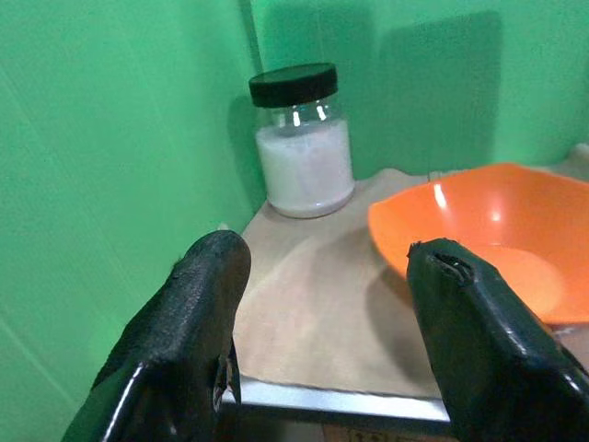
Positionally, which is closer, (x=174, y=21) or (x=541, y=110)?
(x=174, y=21)

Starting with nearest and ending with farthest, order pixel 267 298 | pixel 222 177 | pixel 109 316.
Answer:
pixel 109 316
pixel 267 298
pixel 222 177

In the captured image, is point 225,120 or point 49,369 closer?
point 49,369

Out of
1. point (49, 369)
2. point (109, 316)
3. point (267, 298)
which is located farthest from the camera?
point (267, 298)

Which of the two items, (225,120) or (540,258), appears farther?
(225,120)

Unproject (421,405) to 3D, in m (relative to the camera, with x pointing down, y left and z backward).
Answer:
(0.113, -0.076, -0.229)

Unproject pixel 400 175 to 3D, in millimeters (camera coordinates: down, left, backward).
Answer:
(-59, -133, -485)

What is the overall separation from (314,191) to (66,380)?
0.284 meters

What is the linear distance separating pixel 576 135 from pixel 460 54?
0.550 ft

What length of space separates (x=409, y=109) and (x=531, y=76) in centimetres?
13.1

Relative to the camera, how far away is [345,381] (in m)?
0.251

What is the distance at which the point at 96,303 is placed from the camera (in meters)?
0.257

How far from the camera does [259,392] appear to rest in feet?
0.843

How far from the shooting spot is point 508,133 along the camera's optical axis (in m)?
0.444

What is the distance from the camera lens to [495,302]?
0.067 metres

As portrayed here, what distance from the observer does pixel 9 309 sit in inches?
8.21

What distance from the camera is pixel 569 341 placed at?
0.244 meters

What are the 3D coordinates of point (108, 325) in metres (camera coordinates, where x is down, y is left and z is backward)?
(0.074, 0.135, -0.265)

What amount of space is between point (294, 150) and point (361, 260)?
137 millimetres

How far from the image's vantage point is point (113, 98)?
0.270m

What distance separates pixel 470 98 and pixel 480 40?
61 millimetres

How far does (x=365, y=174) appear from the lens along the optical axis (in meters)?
0.508

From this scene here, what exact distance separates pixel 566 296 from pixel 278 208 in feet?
0.954
